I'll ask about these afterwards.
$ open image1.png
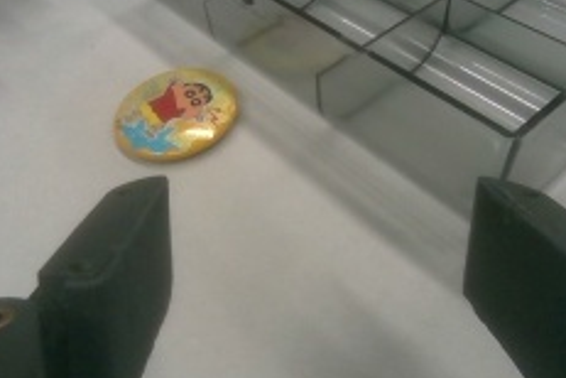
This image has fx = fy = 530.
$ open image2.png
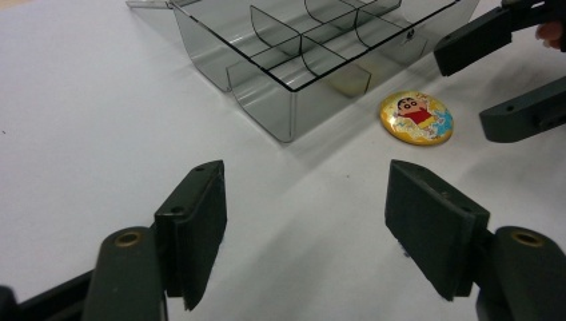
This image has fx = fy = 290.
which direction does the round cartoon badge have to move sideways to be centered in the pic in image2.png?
left
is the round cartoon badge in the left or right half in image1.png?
left
